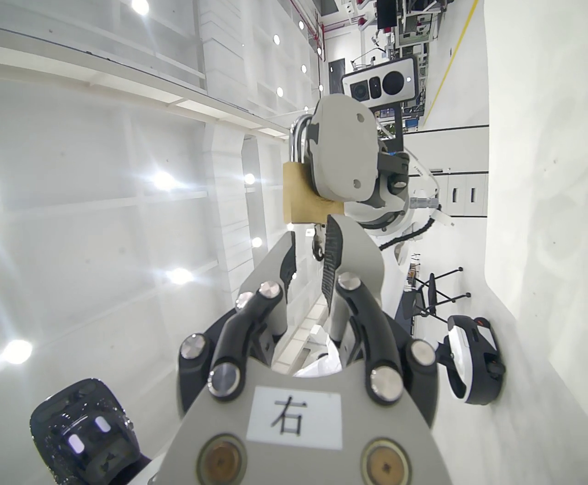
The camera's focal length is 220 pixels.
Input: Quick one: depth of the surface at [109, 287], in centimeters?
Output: 270.9 cm
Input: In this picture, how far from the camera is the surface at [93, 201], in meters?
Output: 2.477 m
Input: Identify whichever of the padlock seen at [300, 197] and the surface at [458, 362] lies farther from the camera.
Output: The surface at [458, 362]
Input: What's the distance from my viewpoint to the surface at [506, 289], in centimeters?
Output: 38.5 cm
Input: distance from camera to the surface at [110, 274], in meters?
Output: 2.708 m
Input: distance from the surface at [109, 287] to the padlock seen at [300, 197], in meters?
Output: 3.643 m
